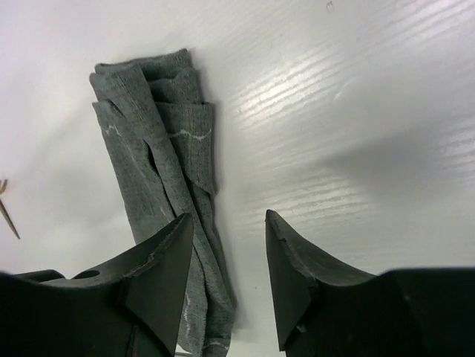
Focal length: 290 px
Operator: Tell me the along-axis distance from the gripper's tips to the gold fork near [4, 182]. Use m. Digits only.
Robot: 0.174
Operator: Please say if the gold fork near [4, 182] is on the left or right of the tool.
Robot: left
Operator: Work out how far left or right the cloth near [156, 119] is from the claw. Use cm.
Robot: left 4.6
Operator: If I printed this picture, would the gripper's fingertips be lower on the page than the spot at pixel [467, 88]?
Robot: yes
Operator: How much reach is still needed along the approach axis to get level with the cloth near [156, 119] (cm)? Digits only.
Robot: 6.5
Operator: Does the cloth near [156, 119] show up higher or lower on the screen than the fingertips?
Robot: higher
